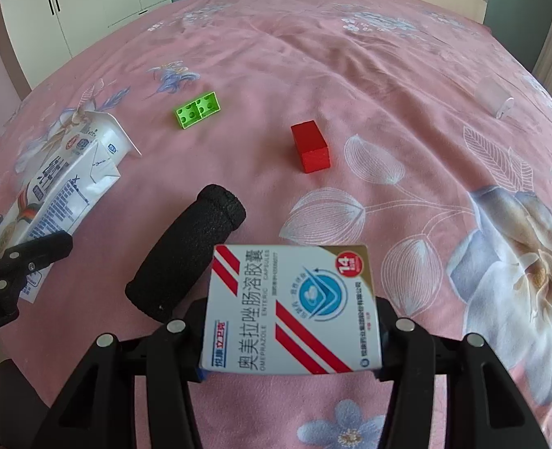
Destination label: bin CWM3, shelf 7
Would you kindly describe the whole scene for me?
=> A black gripper is holding a white medicine box above a pink fabric with a floral and leaf pattern. A black textured cylinder, a green studded brick and a red block lie on the fabric. There is also a crumpled printed carton on the left and a pale, see-through cup-like object at the upper right.
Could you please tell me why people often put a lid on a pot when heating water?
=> A lid keeps the heat in, so the water boils sooner.
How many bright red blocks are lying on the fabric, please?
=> There is one bright red block.
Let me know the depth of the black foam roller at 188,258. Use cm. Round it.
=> 13 centimetres from the camera.
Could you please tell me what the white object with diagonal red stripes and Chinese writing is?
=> It is a box of omeprazole enteric capsules.
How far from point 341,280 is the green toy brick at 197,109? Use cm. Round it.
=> They're about 22 centimetres apart.
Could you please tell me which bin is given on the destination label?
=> Bin CWM3.
